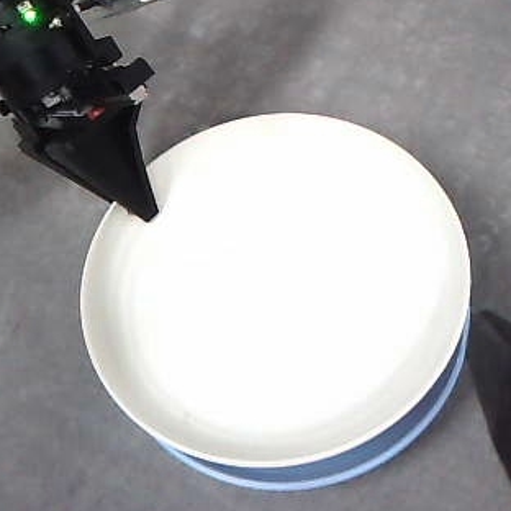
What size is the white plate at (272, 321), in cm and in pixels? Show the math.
True span: about 19.5 cm
Edge pixels: (82, 290), (469, 290)
Apparent span = 469 - 82 = 387 px
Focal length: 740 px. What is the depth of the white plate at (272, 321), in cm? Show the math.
Depth = focal length * true span / apparent span = 740 * 19.5 / 387 = 37.3 cm
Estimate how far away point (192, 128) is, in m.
0.54
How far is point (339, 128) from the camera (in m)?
0.41
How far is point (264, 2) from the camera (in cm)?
59.9
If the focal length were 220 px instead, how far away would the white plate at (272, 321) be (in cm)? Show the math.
Depth = focal length * true span / apparent span = 220 * 19.5 / 387 = 11.1 cm
